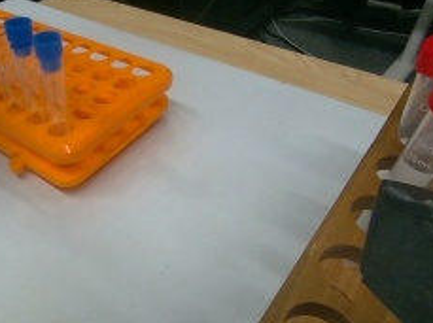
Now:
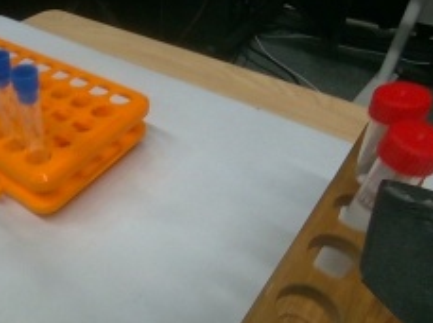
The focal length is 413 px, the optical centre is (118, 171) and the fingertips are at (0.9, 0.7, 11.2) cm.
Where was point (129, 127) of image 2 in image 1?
[152, 100]
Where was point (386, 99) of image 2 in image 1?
out of view
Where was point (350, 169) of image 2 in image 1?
[391, 131]
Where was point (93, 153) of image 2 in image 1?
[116, 126]
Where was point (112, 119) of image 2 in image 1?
[135, 92]
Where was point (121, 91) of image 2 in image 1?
[143, 64]
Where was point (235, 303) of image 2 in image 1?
[267, 276]
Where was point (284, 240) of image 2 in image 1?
[317, 214]
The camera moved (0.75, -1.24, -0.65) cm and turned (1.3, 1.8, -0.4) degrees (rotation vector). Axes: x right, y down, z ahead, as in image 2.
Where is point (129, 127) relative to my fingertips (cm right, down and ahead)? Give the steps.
Match in image 1: (152, 100)
Lens distortion: small
With the camera's turn undone = (152, 100) rotated by (-1.3, -1.8, 0.4) degrees = (139, 110)
Parallax in y = 110 - 127 = -17 px
Pixels from centre = 110 - 171 = -61 px
Depth = (focal length * move down - pixels from centre * move ahead) / parallax = (413 * (-1.24) - (-61) * (-0.65)) / (-17) = (-512.12 - 39.65) / (-17) = -551.77 / (-17) = 32.5 cm
Right of the camera = (x - centre x) * depth / focal length = (129 - 118) * 32.5 / 413 = 0.9 cm
Down from the camera = (y - centre y) * depth / focal length = (127 - 171) * 32.5 / 413 = -3.5 cm
Offset = (right, down, depth) - fingertips = (0.9, -3.5, 32.5) - (0.9, 0.7, 11.2) = (0.0, -4.2, 21.3) cm
Would the fingertips close on that exact spot? no
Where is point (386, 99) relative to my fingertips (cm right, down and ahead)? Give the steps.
Match in image 1: out of view, so can't triangulate
Depth: about 16.7 cm
Right of the camera: about 11.0 cm
Down from the camera: about -3.0 cm
Offset = (right, down, depth) - fingertips = (11.0, -3.0, 16.7) - (0.9, 0.7, 11.2) = (10.1, -3.7, 5.5) cm
Would the fingertips close on that exact spot? no
